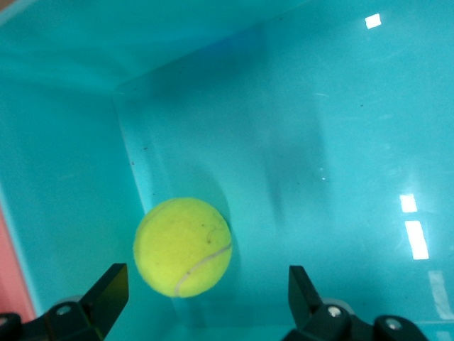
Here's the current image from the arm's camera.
How far forward is the blue bin at x=301, y=116, measured from the fingertips along where the gripper points in m? Digits only.
0.028
Which side would I find the tennis ball at x=183, y=238 on relative to my fingers, left or right?
left
what in-plane offset gets the end effector aligned with the blue bin at x=301, y=116 in the wrist cam view
[m] Digits only. Count right and up as positive.
[+0.059, +0.093]
Which vertical way does the arm shift, in its camera's picture, to aim straight at the tennis ball at x=183, y=238?
up
